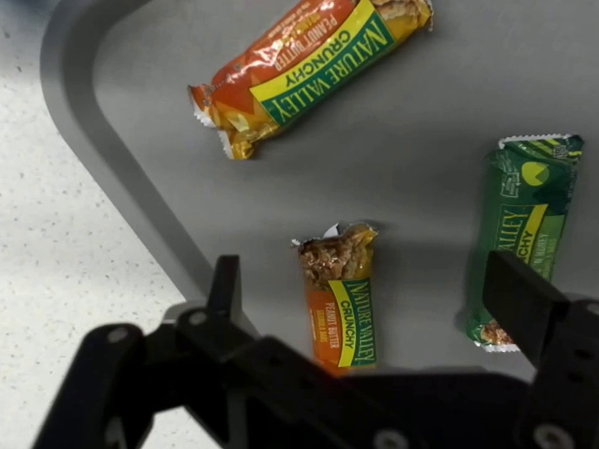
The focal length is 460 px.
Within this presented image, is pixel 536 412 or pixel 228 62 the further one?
pixel 228 62

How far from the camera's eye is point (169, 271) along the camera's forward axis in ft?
0.880

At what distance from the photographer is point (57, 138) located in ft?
0.818

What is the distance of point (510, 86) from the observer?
0.804ft

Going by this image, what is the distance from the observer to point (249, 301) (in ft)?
0.977

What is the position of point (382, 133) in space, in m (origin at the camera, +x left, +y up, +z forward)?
(-0.045, 0.050, 0.253)

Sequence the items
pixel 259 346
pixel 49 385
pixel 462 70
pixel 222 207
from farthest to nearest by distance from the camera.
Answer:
pixel 49 385
pixel 222 207
pixel 462 70
pixel 259 346

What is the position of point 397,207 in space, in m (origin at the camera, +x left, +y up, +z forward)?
(-0.058, 0.010, 0.273)

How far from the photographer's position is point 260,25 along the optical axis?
22.7 cm

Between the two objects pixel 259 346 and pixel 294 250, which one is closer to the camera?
pixel 259 346

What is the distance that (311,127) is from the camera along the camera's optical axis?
0.821 feet

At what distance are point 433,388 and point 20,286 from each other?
0.943 ft

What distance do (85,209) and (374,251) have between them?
0.583 feet

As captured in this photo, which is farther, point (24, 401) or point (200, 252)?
point (24, 401)

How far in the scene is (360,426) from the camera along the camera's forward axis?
73mm

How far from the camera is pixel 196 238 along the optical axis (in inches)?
10.90

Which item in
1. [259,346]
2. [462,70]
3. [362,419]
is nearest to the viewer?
[362,419]

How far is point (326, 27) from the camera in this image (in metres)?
0.206

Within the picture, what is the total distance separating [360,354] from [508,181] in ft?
0.434

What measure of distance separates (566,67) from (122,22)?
0.228m

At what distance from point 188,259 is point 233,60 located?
0.391 feet

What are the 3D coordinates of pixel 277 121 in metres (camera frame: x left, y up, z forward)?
(0.011, 0.051, 0.222)
